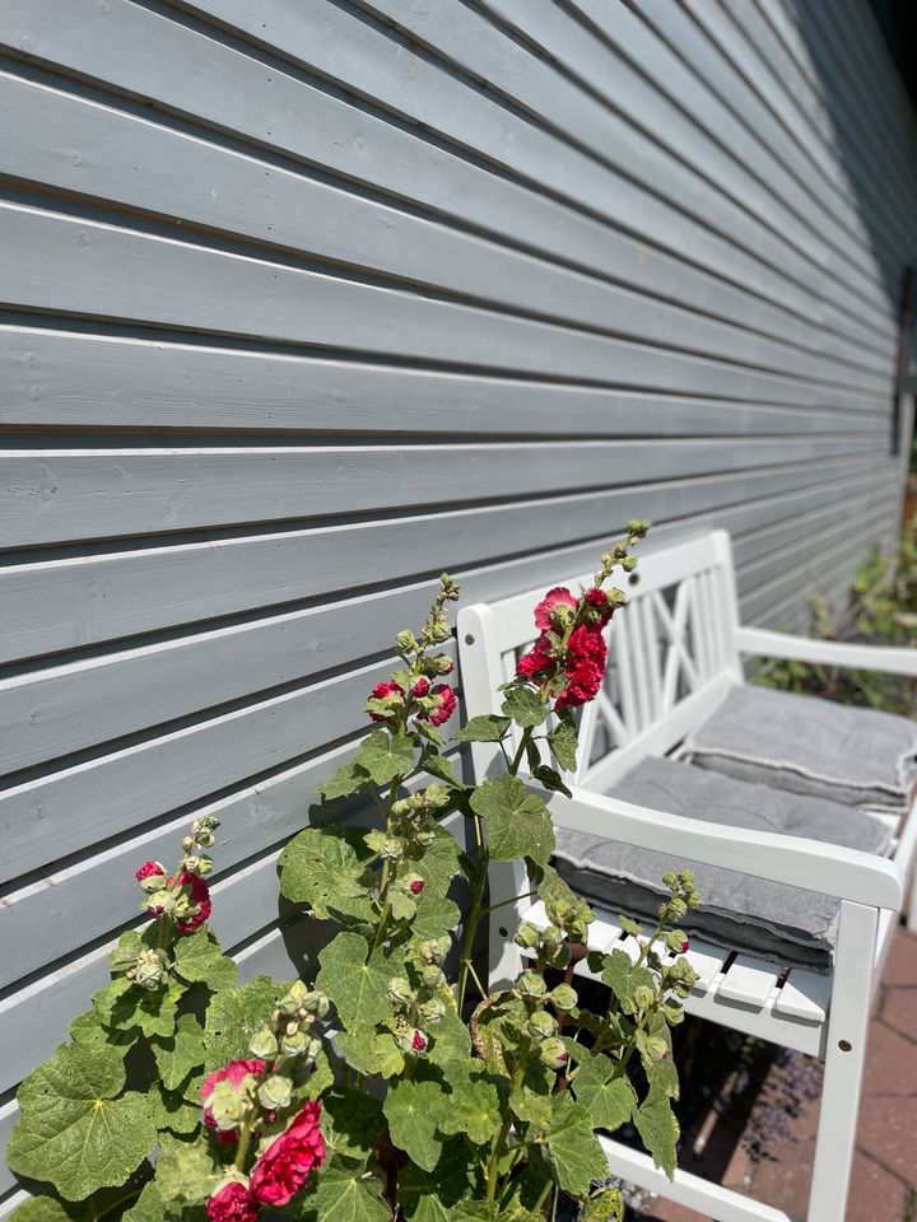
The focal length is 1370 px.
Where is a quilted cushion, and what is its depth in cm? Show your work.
Location: (720, 886)
Endpoints: (557, 833), (883, 850)
Apparent size = sqrt((883 - 557)^2 + (850 - 833)^2) = 326 px
Actual size: about 46.2 cm
Depth = focal length * actual size / apparent size = 1370 * 46.2 / 326 = 194.2 cm
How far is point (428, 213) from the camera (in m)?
1.777
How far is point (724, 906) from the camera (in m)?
1.822
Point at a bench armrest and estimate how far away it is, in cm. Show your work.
Location: (736, 848)
Endpoints: (548, 805), (902, 889)
Apparent size = sqrt((902 - 548)^2 + (889 - 805)^2) = 364 px
Actual size: about 45.2 cm
Depth = focal length * actual size / apparent size = 1370 * 45.2 / 364 = 170.1 cm
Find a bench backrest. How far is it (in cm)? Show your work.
Location: (642, 656)
Endpoints: (466, 712), (734, 618)
Apparent size = sqrt((734 - 466)^2 + (712 - 618)^2) = 284 px
Actual size: about 52.1 cm
Depth = focal length * actual size / apparent size = 1370 * 52.1 / 284 = 251.3 cm
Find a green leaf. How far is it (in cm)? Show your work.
Location: (79, 1123)
Endpoints: (68, 1198), (92, 1045)
Apparent size = sqrt((92 - 68)^2 + (1198 - 1045)^2) = 155 px
Actual size: about 15.3 cm
Depth = focal length * actual size / apparent size = 1370 * 15.3 / 155 = 135.2 cm
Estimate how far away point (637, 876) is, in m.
1.895
